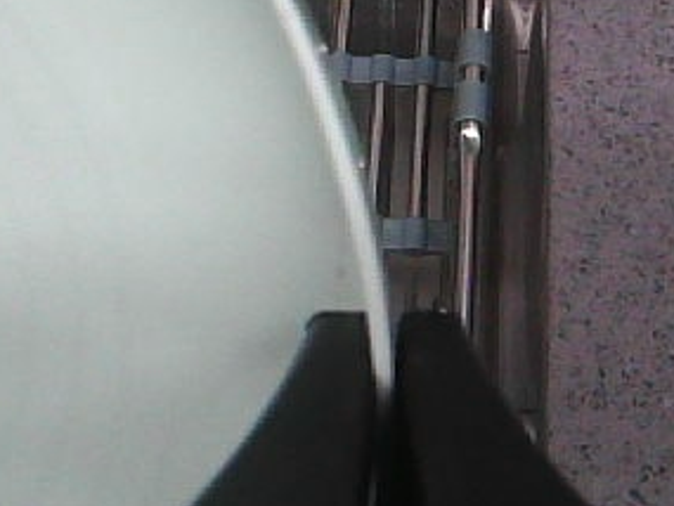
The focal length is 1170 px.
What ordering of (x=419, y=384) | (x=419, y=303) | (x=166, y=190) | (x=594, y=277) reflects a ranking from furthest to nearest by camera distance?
(x=419, y=303), (x=594, y=277), (x=166, y=190), (x=419, y=384)

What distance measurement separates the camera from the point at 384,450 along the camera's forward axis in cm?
10.9

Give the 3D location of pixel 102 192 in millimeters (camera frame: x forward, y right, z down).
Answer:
(148, -29, -8)

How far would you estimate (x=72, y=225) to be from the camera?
15.1 cm

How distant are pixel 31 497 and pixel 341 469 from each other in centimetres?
8.4

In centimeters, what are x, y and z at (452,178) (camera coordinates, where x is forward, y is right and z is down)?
(39.9, 4.0, -2.5)

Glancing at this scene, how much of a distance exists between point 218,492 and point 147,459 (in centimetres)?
7.1

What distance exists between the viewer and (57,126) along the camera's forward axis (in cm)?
14.8

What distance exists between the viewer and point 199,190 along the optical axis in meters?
0.145

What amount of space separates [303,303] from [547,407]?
0.735 feet

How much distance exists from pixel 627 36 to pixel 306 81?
0.282 metres

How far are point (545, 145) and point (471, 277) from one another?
0.051 metres

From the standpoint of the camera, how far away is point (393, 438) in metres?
0.107

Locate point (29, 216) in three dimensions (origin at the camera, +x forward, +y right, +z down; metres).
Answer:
(0.152, -0.039, -0.005)

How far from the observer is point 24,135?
0.150 m

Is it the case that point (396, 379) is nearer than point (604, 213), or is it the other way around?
point (396, 379)

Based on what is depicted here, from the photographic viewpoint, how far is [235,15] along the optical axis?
0.139m

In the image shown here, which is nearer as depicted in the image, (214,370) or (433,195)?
(214,370)

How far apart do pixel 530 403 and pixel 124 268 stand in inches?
9.13

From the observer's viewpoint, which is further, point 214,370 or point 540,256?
point 540,256

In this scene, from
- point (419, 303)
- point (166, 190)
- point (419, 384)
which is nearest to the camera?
point (419, 384)

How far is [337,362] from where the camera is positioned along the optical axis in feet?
0.342

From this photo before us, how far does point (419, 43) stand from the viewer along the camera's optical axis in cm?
46.7
